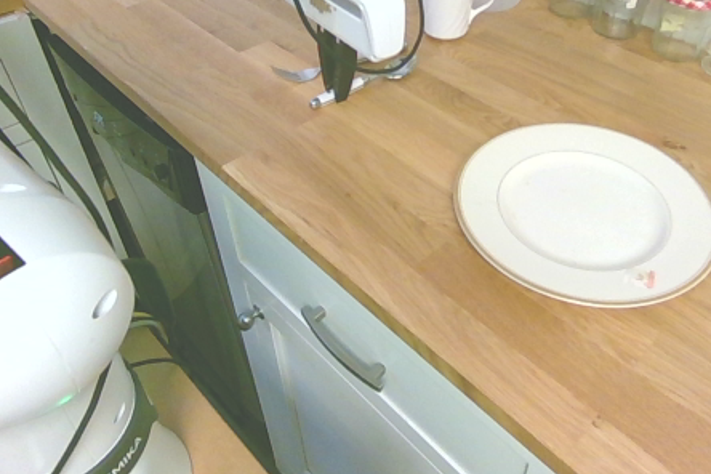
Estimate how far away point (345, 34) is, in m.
0.69
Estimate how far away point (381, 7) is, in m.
0.63
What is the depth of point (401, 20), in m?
0.65
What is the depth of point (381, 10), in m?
0.63
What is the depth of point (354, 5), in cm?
65.6
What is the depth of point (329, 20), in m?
0.70
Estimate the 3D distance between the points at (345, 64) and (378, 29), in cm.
11.2
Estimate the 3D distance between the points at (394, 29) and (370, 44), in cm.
2.9
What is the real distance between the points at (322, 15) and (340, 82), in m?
0.09
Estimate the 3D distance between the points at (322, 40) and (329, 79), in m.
0.05
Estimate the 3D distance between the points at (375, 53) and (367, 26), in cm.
3.0
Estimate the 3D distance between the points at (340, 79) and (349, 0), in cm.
11.6
